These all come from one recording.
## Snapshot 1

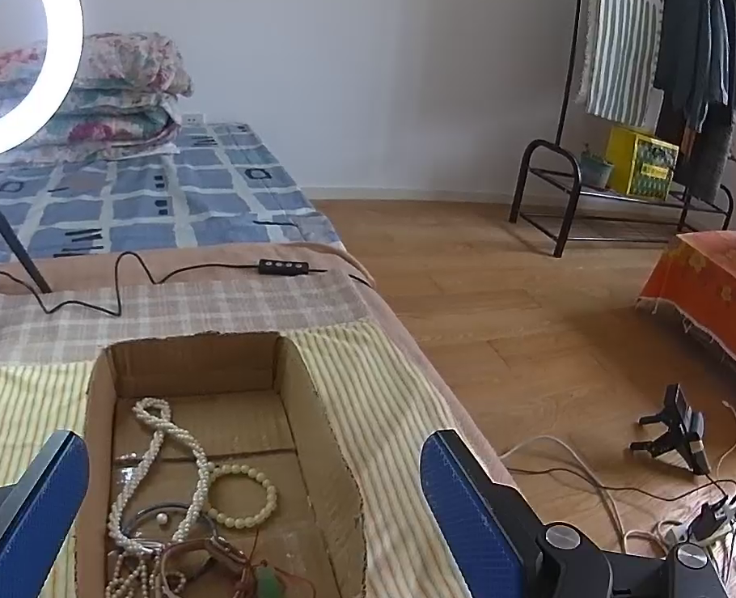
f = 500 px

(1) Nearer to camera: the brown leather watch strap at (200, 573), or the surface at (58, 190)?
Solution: brown leather watch strap at (200, 573)
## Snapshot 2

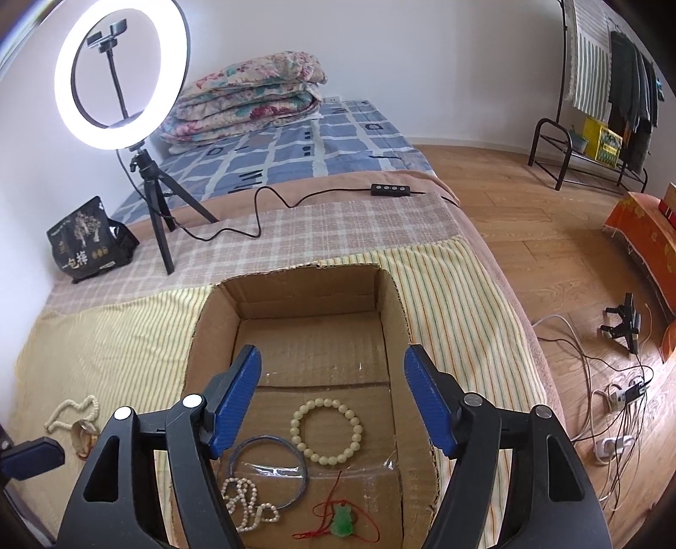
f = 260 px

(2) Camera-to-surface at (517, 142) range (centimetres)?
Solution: 130.4
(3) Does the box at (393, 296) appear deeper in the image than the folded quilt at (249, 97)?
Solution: no
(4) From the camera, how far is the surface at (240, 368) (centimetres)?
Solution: 9.3
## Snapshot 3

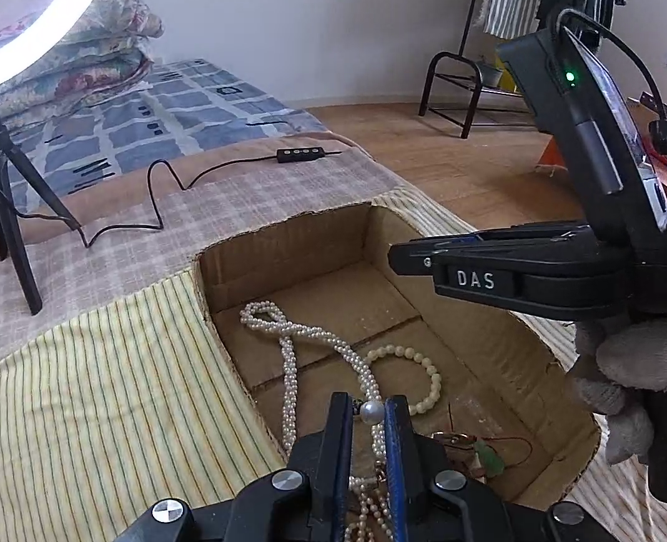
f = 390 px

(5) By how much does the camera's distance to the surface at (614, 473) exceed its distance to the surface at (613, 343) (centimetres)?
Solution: 9.6
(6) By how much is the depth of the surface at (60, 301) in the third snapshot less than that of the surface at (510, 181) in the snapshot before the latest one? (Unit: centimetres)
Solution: 77.9
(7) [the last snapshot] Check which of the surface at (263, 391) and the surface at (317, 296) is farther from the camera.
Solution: surface at (317, 296)
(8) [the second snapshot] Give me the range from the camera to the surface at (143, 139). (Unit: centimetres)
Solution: 25.6
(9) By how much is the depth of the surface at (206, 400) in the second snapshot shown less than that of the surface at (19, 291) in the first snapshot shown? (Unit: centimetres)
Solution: 45.4
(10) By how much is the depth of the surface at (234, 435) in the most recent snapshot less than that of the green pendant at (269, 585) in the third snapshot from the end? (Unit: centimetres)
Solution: 5.9
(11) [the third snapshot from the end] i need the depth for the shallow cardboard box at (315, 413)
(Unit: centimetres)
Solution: 37.6
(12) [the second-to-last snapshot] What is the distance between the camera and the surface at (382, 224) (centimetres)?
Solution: 37.2
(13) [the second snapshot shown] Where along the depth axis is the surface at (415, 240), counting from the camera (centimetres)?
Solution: 34.0
